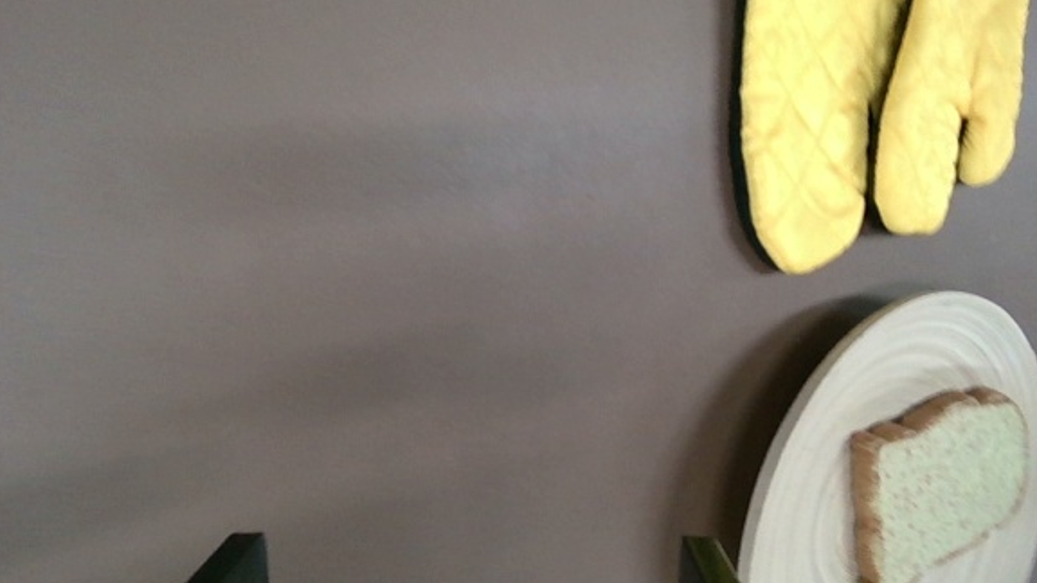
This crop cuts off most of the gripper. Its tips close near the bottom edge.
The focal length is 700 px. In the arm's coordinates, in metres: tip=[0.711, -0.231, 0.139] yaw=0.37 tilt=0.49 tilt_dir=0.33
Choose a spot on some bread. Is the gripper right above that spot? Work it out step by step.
Bread: at (937, 472)
Spot straight below the gripper: (329, 433)
Error right in the picture ≈ 0.372 m
Error up in the picture ≈ -0.072 m
Picture right, in the arm's axes = (cos(yaw), sin(yaw)) = (cos(0.37), sin(0.37)) = (0.932, 0.362)
Picture up, in the arm's axes = (-sin(yaw), cos(yaw)) = (-0.362, 0.932)
Move = error right · picture right + error up · picture up = 0.372 · (0.932, 0.362) + (-0.072) · (-0.362, 0.932) = (0.373, 0.068) m
New position = tip + move = (0.711, -0.231) + (0.373, 0.068) = (1.084, -0.163) m
Length of the move = √(0.373² + 0.068²) = 0.379 m
Lined up (within 0.02 m)? 0.379 ≥ 0.02, so no
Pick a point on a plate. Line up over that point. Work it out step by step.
Plate: at (946, 340)
Spot straight below the gripper: (329, 433)
Error right in the picture ≈ 0.382 m
Error up in the picture ≈ 0.011 m
Picture right, in the arm's axes = (cos(yaw), sin(yaw)) = (cos(0.37), sin(0.37)) = (0.932, 0.362)
Picture up, in the arm's axes = (-sin(yaw), cos(yaw)) = (-0.362, 0.932)
Move = error right · picture right + error up · picture up = 0.382 · (0.932, 0.362) + 0.011 · (-0.362, 0.932) = (0.352, 0.149) m
New position = tip + move = (0.711, -0.231) + (0.352, 0.149) = (1.063, -0.082) m
Length of the move = √(0.352² + 0.149²) = 0.382 m
Lined up already (within 0.02 m)? 0.382 ≥ 0.02, so no
